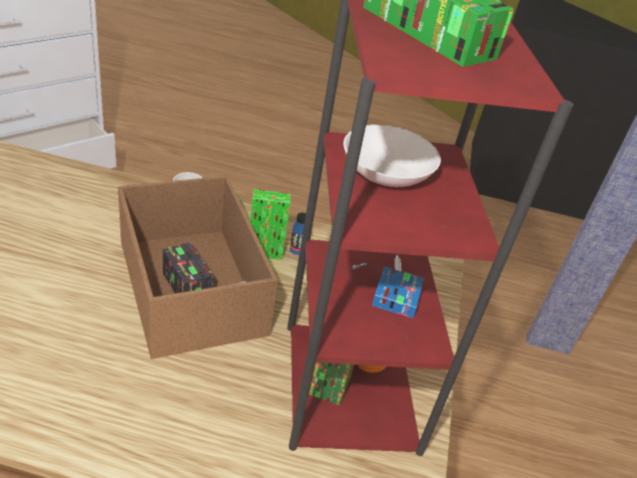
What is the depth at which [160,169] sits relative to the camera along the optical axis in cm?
297.4

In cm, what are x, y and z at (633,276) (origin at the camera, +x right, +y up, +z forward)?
(135.7, -16.1, 286.9)

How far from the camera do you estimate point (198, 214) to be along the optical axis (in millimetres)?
1658

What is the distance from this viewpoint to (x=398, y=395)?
137.8cm

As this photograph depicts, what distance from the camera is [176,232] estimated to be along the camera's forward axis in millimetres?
1669

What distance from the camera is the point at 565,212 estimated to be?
123.80 inches

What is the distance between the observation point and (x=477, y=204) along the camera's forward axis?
1.07 m

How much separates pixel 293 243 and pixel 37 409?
2.308ft

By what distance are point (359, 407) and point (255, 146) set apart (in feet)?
6.85

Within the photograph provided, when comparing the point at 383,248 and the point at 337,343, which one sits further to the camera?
the point at 337,343

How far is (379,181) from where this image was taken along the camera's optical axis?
3.392 ft

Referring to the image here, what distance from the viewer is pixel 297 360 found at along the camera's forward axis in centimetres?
141.1

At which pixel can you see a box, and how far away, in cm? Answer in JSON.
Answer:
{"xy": [270, 220], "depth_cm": 159.3}

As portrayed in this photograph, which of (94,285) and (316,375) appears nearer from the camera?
(316,375)

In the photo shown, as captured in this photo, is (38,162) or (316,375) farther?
(38,162)

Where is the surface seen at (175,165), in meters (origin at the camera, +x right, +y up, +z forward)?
(-0.647, 0.331, 3.015)

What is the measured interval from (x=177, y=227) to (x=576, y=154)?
2014 mm

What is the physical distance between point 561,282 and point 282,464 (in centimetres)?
138.5
